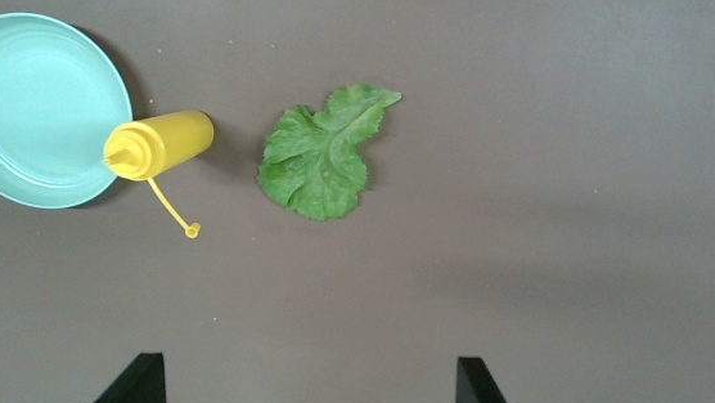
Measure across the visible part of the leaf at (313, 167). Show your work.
Physical size ≈ 14.0 cm
Opposite edges: (296, 211), (345, 88)
Apparent size = √((345 − 296)² + (211 − 88)²) = 132 px
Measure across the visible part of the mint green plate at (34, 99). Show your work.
Physical size ≈ 19.5 cm
Opposite edges: (8, 197), (57, 21)
Apparent size = √((57 − 8)² + (197 − 21)²) = 183 px
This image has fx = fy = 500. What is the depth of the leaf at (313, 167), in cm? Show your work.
Distance from the camera = focal length × physical size ÷ apparent size = 500 × 14.0 ÷ 132 = 53.0 cm
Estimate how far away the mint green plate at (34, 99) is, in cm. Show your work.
Distance from the camera = focal length × physical size ÷ apparent size = 500 × 19.5 ÷ 183 = 53.3 cm
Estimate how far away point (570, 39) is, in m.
0.488
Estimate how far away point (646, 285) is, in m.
0.547
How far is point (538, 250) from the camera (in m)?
0.543
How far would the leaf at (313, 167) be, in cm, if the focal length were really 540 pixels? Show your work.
Distance from the camera = focal length × physical size ÷ apparent size = 540 × 14.0 ÷ 132 = 57.3 cm
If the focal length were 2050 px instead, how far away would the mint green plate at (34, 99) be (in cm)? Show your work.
Distance from the camera = focal length × physical size ÷ apparent size = 2050 × 19.5 ÷ 183 = 218.4 cm
